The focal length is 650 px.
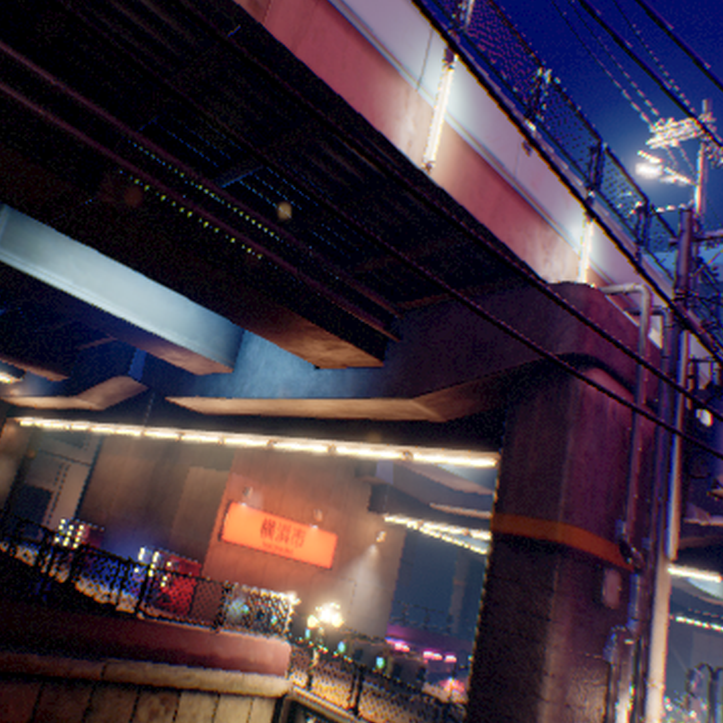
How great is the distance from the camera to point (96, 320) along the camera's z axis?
1628 centimetres

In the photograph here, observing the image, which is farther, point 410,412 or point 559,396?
point 410,412

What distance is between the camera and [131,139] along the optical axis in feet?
31.8

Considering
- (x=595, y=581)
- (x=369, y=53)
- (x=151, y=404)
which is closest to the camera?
(x=369, y=53)

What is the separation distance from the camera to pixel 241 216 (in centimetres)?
1166

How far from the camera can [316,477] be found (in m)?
30.9

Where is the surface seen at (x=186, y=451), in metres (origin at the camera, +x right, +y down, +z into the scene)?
(-8.24, 4.16, 29.71)

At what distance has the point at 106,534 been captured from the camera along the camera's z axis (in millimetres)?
31555

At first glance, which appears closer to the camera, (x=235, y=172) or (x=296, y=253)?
(x=235, y=172)

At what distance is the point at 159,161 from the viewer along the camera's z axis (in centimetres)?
1017

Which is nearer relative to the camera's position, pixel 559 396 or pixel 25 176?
pixel 25 176

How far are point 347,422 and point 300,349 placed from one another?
8.81 ft

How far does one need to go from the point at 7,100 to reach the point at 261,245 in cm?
497

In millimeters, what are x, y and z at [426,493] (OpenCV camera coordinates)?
(2689, 5788, 29674)

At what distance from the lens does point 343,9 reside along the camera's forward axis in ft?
28.8

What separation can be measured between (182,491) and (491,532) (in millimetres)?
19832

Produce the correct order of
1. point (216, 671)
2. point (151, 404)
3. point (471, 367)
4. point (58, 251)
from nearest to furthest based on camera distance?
point (471, 367) < point (58, 251) < point (216, 671) < point (151, 404)

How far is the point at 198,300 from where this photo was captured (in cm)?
1309

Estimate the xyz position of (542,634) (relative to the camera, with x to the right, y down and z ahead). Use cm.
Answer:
(278, 429, 1100)

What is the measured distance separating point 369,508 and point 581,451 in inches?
885

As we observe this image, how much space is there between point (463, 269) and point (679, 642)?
58.6 meters

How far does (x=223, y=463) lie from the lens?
90.5ft

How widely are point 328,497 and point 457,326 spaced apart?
19624 mm
